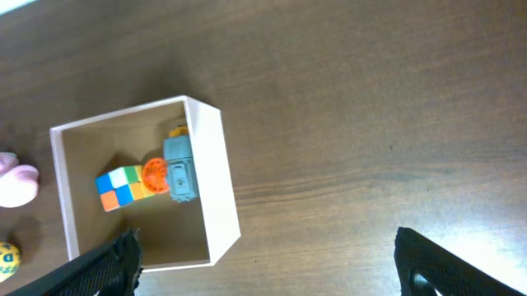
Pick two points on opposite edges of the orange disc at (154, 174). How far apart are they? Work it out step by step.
True size: about 5.0 cm
Edge pixels: (152, 159), (157, 193)
Apparent size = sqrt((157 - 152)^2 + (193 - 159)^2) = 34 px
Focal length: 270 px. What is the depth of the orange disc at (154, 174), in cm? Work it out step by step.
Distance = focal length * true size / apparent size = 270 * 5.0 / 34 = 39.7 cm
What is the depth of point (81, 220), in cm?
34.0
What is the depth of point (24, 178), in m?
0.423
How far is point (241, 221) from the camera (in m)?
0.383
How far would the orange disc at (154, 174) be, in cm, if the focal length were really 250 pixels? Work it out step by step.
Distance = focal length * true size / apparent size = 250 * 5.0 / 34 = 36.8 cm
